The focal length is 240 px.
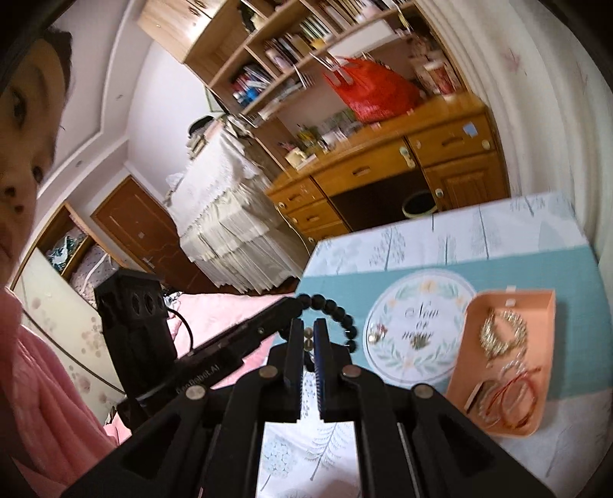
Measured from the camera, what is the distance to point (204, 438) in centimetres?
5.2

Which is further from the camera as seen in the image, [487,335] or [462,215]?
[462,215]

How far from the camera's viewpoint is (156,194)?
2875 mm

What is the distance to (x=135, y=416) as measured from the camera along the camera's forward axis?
0.339 ft

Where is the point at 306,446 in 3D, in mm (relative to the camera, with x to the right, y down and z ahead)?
(-1, 301, 301)

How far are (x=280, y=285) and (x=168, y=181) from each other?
5.020 feet

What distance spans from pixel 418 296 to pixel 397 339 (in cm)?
8.4

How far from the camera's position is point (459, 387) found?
21.8 centimetres

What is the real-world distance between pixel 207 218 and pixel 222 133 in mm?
711

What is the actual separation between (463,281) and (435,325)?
9.0 cm

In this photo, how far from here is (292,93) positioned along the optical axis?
938 millimetres

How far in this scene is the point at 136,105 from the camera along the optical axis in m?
1.667

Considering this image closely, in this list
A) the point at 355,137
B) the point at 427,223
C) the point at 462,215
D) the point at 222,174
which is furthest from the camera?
the point at 222,174

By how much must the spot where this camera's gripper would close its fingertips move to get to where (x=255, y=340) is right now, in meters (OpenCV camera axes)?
(-0.036, 0.016, 0.022)

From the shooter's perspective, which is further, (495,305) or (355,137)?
(355,137)

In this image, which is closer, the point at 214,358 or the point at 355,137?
the point at 214,358

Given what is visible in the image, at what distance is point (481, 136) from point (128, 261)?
370.7 cm

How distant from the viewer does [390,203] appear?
141.1 cm

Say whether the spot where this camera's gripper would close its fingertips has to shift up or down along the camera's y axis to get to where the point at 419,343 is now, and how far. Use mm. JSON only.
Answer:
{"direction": "down", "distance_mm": 84}

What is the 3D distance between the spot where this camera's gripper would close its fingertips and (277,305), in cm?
5.2

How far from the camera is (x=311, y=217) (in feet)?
4.285

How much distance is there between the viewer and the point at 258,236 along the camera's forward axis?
1496 mm

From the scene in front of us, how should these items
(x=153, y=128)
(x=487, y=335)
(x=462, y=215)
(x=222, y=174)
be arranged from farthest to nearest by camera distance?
1. (x=153, y=128)
2. (x=222, y=174)
3. (x=462, y=215)
4. (x=487, y=335)

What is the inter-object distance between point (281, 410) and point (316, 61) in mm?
1320

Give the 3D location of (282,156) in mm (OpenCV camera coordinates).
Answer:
(-161, -695, 1395)

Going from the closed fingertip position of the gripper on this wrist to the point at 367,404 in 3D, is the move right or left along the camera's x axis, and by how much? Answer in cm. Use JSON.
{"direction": "right", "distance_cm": 1.7}

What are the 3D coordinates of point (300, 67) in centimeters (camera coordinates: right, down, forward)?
(-3.3, -93.5, 82.4)
